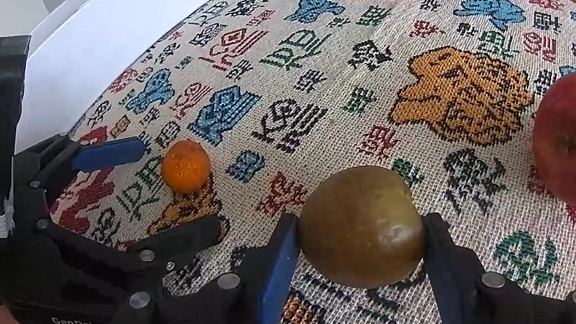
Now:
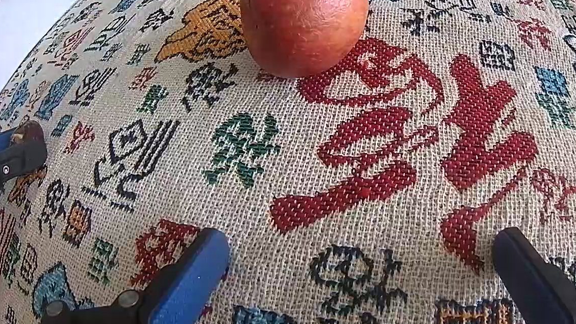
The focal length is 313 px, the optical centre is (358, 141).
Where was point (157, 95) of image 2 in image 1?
[408, 175]
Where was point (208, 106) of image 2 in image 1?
[483, 212]
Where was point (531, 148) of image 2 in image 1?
out of view
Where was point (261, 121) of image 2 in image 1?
[542, 245]
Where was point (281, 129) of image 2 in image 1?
[560, 258]
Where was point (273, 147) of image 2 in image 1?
[554, 277]
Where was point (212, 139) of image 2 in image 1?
[494, 256]
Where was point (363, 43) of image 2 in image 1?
out of view
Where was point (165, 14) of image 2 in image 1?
[380, 51]
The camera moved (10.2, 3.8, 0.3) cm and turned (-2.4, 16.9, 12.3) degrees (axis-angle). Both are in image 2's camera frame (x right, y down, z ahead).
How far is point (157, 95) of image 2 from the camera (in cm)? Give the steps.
Same point in image 1: (408, 175)
Lens distortion: too large to triangulate
Depth by eye ≈ 15.8 cm
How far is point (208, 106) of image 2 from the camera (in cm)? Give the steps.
Same point in image 1: (483, 212)
Lens distortion: too large to triangulate
Depth by eye ≈ 15.2 cm
